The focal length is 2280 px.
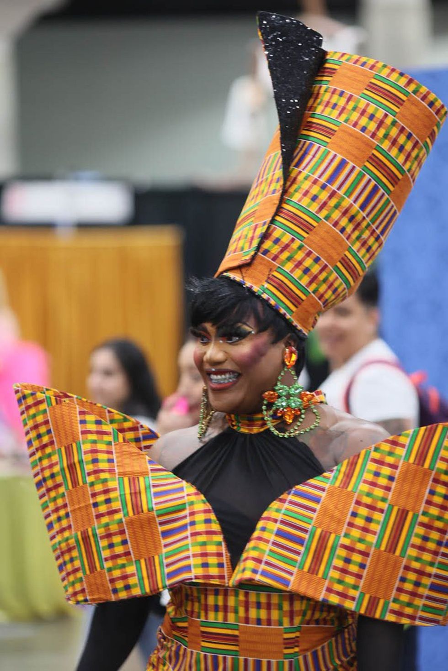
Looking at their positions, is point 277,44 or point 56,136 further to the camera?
point 56,136

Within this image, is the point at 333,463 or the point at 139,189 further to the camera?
the point at 139,189

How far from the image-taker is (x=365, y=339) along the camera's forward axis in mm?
7008

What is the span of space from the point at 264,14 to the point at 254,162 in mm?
17454

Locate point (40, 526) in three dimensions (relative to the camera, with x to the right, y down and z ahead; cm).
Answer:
(-95, 99, 1185)

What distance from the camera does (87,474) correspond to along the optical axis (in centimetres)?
424

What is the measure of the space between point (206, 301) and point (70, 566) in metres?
0.58

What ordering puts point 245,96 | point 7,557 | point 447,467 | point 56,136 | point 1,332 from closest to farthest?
point 447,467
point 7,557
point 1,332
point 245,96
point 56,136

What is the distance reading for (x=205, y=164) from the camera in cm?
3152

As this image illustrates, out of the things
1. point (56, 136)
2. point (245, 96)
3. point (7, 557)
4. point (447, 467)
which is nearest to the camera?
point (447, 467)

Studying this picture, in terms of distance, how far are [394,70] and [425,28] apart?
55.1 ft

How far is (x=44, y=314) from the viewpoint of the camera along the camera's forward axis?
21297mm

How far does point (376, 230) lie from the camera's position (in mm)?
4238

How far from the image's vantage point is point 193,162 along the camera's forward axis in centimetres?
3150

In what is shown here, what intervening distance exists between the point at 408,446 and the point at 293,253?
44cm

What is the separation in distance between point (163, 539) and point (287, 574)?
304mm

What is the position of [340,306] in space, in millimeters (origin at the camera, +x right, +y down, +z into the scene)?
(363, -91, 7129)

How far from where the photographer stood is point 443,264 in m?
7.52

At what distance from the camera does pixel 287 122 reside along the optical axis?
4.15 metres

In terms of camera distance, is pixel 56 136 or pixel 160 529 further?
pixel 56 136

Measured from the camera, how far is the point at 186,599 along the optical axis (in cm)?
423

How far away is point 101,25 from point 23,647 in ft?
67.8

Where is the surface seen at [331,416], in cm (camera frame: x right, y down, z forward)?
(20, 15, 429)
